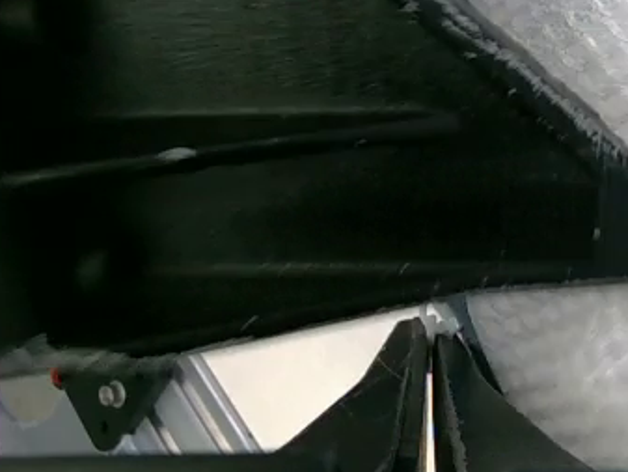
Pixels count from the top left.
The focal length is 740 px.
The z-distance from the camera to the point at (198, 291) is ninety-six millimetres.
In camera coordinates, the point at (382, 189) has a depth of ninety millimetres.
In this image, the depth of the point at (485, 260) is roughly ninety-six millimetres.
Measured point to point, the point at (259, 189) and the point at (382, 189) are fifteen millimetres apart.
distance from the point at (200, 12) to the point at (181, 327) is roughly thirty-seven millimetres
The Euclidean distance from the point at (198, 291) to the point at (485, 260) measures thirty-seven millimetres.
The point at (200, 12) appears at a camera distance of eighty-two millimetres.
